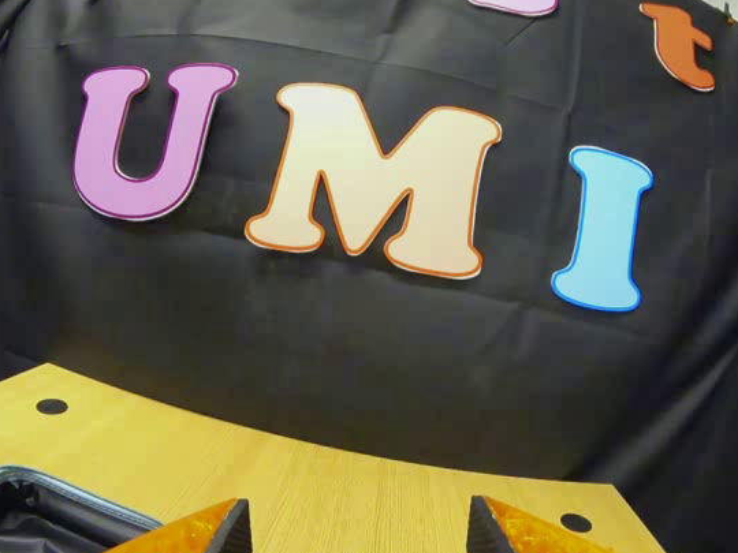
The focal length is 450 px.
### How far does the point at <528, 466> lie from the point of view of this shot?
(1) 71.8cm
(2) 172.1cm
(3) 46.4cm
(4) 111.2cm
1

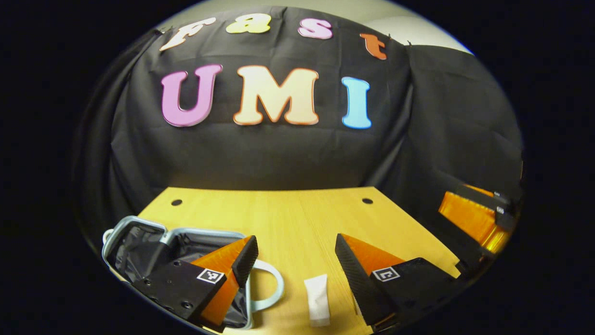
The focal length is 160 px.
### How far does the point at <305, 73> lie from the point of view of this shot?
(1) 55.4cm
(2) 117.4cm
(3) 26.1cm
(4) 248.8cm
1

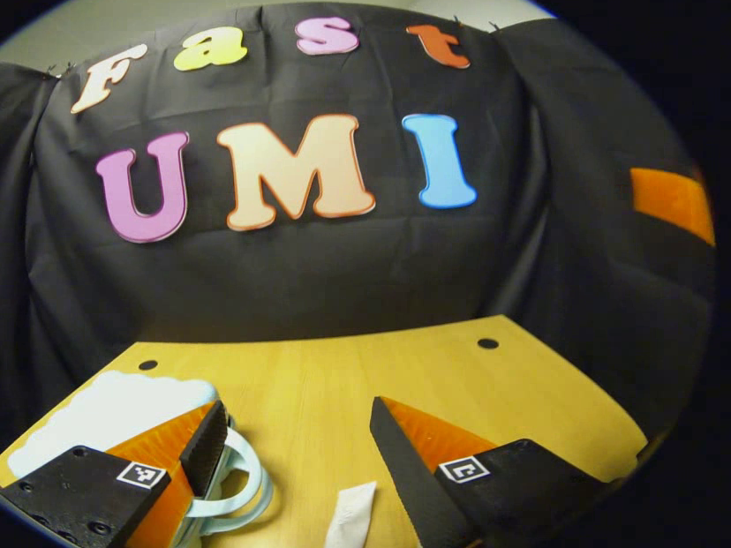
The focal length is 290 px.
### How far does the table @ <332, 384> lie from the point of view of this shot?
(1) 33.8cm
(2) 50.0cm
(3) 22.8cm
2

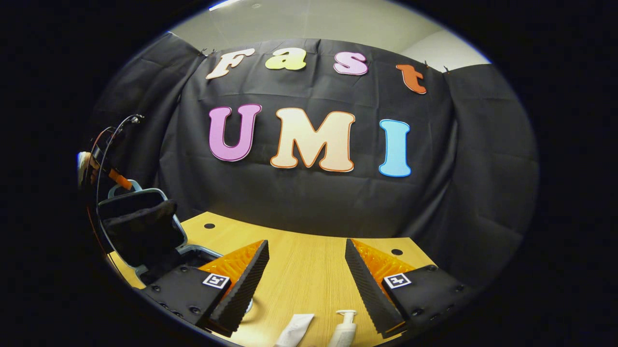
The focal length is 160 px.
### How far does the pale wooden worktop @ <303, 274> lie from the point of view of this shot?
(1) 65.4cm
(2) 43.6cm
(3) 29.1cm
2

